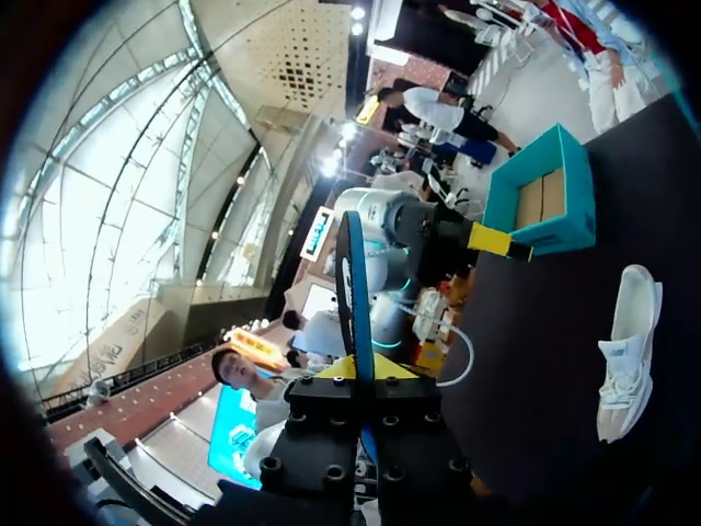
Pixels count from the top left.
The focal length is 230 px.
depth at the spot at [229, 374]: 34.2in
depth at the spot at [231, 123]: 160.8in
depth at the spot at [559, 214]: 18.5in
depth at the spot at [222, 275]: 215.4in
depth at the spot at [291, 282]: 309.4in
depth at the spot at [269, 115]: 197.1in
